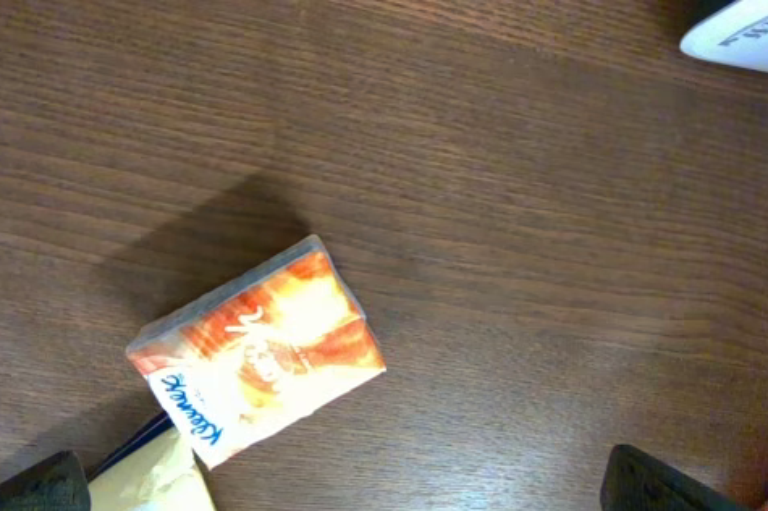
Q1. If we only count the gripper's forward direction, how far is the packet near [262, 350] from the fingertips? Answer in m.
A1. 0.076 m

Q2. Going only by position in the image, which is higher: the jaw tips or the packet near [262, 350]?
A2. the packet near [262, 350]

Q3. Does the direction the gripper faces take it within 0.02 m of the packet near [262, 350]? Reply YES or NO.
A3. NO

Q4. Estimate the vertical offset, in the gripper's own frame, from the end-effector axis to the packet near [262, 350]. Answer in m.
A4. down 0.021 m

